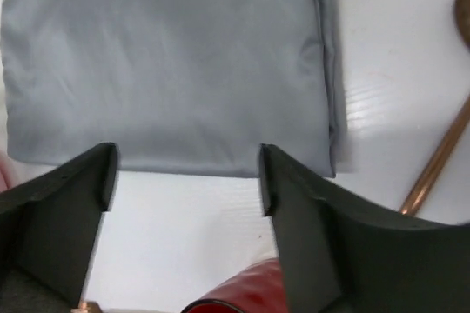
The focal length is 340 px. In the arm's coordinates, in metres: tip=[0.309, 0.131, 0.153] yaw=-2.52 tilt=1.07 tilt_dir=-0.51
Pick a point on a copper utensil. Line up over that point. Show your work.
Copper utensil: pixel (425, 183)
Where the gripper would land: (302, 142)
Offset right in the picture ~ 0.076 m
Offset up in the picture ~ -0.023 m
Picture right, in the arm's axes = (cos(yaw), sin(yaw)) = (cos(-2.52), sin(-2.52)) = (-0.813, -0.582)
Picture up, in the arm's axes = (-sin(yaw), cos(yaw)) = (0.582, -0.813)
Move = offset right * picture right + offset up * picture up = 0.076 * (-0.813, -0.582) + (-0.023) * (0.582, -0.813) = (-0.075, -0.026) m
Target = tip + move = (0.309, 0.131) + (-0.075, -0.026) = (0.234, 0.105) m
Distance to move = sqrt((-0.075)**2 + (-0.026)**2) = 0.079 m
Lined up before the move (within 0.02 m)? 0.079 >= 0.02, so no
